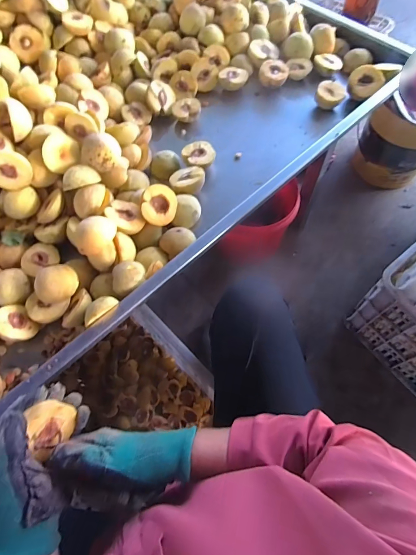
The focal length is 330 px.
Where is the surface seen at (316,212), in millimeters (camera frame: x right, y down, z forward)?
(372, -223, 1133)

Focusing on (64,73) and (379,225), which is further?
(379,225)

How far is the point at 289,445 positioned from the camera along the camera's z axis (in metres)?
0.361

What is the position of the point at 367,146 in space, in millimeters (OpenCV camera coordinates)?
(535, -440, 1114)

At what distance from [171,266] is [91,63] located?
589mm

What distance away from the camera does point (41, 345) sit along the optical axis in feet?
1.782

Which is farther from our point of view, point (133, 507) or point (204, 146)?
point (204, 146)

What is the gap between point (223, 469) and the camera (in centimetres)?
36.3

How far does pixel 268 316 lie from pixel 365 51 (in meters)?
0.746

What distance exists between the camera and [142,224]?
1.947ft

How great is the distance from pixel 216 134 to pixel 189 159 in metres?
0.135

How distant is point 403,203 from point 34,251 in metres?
1.172

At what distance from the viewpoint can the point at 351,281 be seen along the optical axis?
103.6 centimetres

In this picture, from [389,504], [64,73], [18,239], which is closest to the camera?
[389,504]

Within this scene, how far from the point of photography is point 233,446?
0.371 m

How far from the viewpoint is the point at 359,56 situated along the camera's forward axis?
0.814 meters

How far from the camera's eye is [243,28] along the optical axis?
826 millimetres

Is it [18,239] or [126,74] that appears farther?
[126,74]

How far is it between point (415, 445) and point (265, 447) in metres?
0.731

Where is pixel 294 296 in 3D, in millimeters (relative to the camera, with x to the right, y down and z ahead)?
(262, 58, 1008)

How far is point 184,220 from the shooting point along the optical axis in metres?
0.619

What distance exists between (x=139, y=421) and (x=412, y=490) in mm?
595

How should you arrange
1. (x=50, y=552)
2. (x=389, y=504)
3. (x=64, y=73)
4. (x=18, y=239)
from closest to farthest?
(x=389, y=504), (x=50, y=552), (x=18, y=239), (x=64, y=73)
